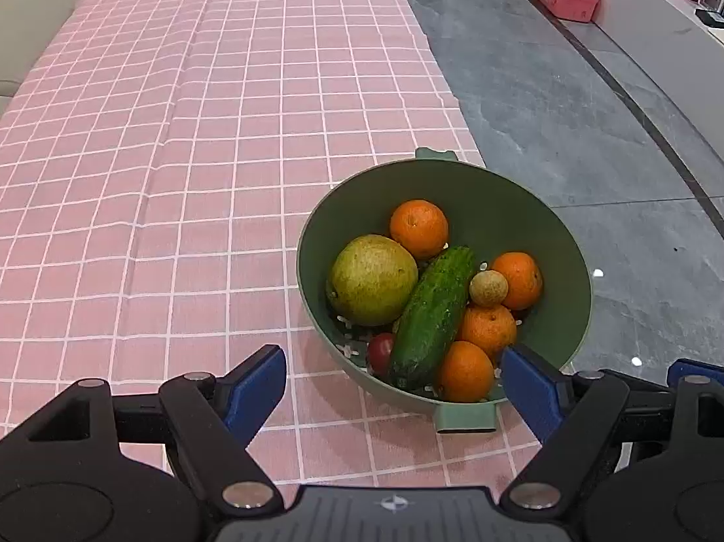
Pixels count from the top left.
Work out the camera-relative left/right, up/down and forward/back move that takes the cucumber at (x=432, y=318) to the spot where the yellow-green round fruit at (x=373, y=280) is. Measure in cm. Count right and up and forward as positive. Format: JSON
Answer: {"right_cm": -3.7, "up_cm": 2.2, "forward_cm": 2.4}
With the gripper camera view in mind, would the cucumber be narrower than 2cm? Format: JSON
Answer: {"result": false}
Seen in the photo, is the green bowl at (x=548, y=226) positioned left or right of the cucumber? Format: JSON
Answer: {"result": "right"}
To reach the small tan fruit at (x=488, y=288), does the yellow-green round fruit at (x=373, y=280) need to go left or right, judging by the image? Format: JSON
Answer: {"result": "right"}
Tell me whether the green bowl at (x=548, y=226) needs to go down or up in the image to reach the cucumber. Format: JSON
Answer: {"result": "down"}
